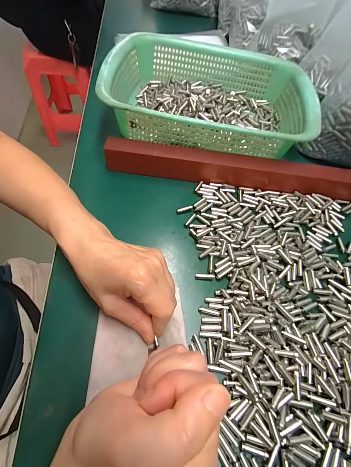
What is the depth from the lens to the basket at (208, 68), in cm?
36.4
